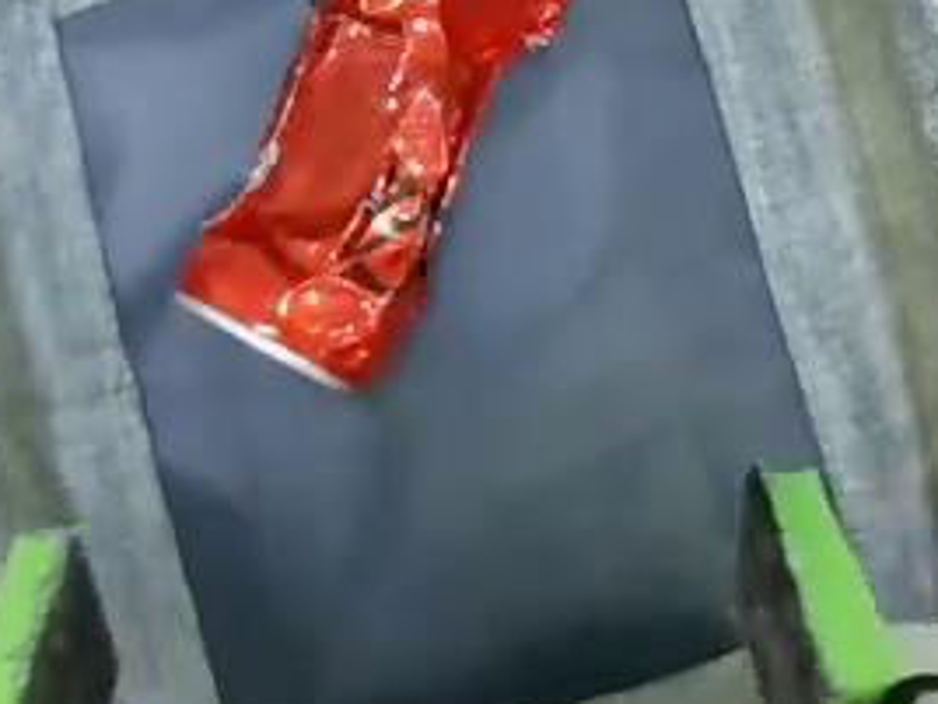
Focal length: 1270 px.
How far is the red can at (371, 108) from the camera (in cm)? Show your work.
True size ≈ 4.4 cm
Endpoints: (291, 69), (466, 156)
Size in pixels = √((466 − 291)² + (156 − 69)²) = 195 px
Depth = focal length × true size ÷ size in pixels = 1270 × 4.4 ÷ 195 = 28.7 cm
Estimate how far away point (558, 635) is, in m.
0.297
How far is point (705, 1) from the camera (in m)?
0.313
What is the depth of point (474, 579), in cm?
29.9
